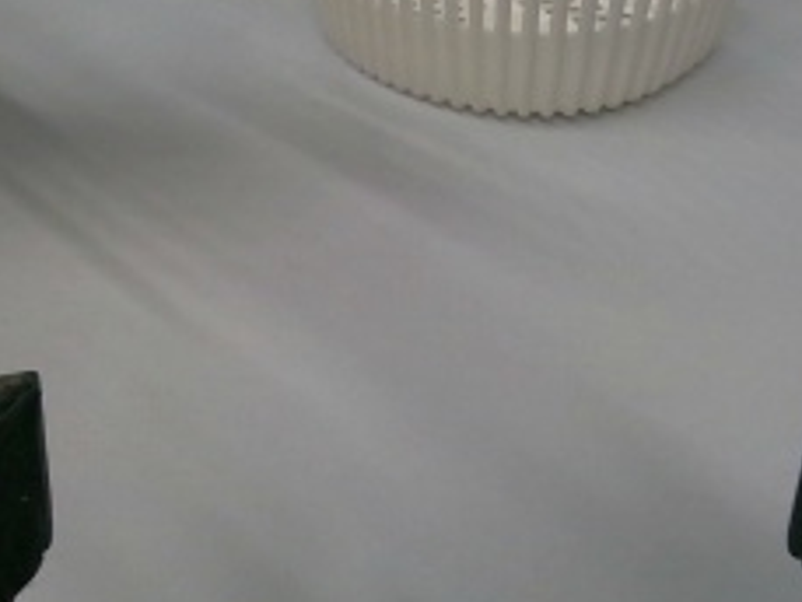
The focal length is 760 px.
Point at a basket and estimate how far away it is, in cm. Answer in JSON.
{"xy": [530, 5], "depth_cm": 20.9}
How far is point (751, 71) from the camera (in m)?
0.245
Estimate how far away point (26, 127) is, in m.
0.277
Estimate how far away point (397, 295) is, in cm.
20.2
